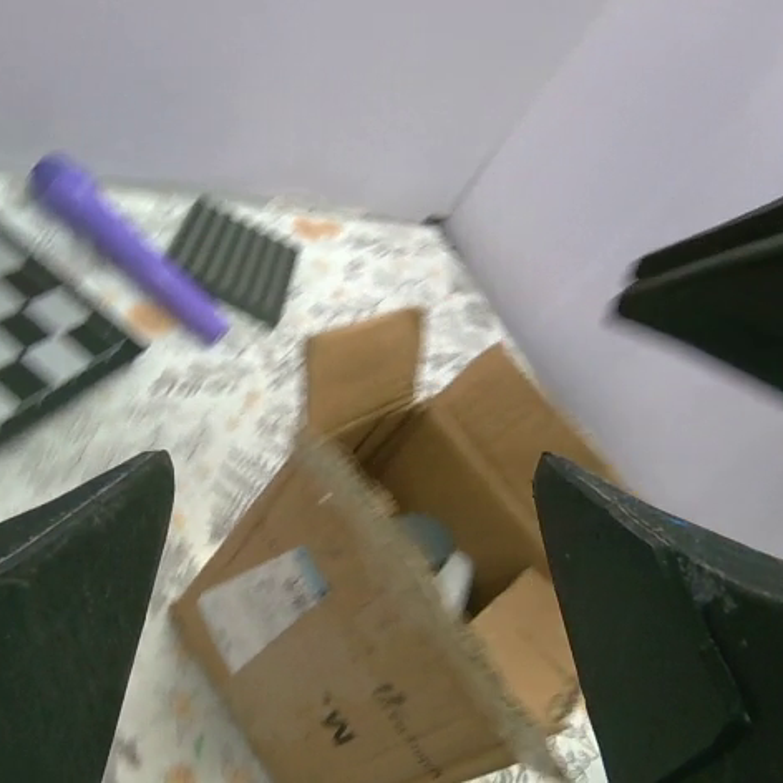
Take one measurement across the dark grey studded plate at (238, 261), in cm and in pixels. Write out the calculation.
True span: about 12.2 cm
Edges: (179, 232), (287, 288)
Span in the image = sqrt((287 - 179)^2 + (288 - 232)^2) = 122 px
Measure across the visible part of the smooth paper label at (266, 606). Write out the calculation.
True span: about 3.8 cm
Edges: (247, 571), (281, 634)
Span in the image = sqrt((281 - 247)^2 + (634 - 571)^2) = 72 px
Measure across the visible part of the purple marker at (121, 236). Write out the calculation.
True span: about 22.7 cm
Edges: (36, 164), (226, 325)
Span in the image = sqrt((226 - 36)^2 + (325 - 164)^2) = 249 px
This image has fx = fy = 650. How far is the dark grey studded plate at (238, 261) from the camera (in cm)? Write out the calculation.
Distance from the camera = focal length * true span / span in the image = 650 * 12.2 / 122 = 65.0 cm
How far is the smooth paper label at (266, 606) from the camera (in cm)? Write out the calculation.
Distance from the camera = focal length * true span / span in the image = 650 * 3.8 / 72 = 34.3 cm
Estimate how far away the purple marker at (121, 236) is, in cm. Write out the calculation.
Distance from the camera = focal length * true span / span in the image = 650 * 22.7 / 249 = 59.3 cm
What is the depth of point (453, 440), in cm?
36.6
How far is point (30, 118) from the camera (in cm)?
61.3
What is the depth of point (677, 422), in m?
0.781
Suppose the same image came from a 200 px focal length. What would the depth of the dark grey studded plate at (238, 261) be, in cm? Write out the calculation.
Distance from the camera = focal length * true span / span in the image = 200 * 12.2 / 122 = 20.0 cm
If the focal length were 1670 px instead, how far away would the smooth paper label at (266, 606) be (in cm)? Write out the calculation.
Distance from the camera = focal length * true span / span in the image = 1670 * 3.8 / 72 = 88.1 cm
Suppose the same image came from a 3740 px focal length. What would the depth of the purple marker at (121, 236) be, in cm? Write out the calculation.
Distance from the camera = focal length * true span / span in the image = 3740 * 22.7 / 249 = 341.0 cm
